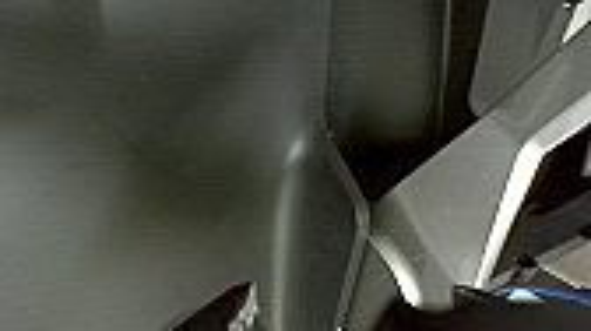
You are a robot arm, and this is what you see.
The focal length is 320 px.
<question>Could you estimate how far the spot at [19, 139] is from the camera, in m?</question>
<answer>about 0.122 m</answer>
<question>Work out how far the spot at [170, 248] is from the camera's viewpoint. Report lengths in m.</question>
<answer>about 0.172 m</answer>
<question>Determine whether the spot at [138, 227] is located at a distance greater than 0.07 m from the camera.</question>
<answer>yes</answer>
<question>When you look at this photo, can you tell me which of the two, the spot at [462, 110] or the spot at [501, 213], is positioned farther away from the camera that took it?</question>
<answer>the spot at [462, 110]</answer>
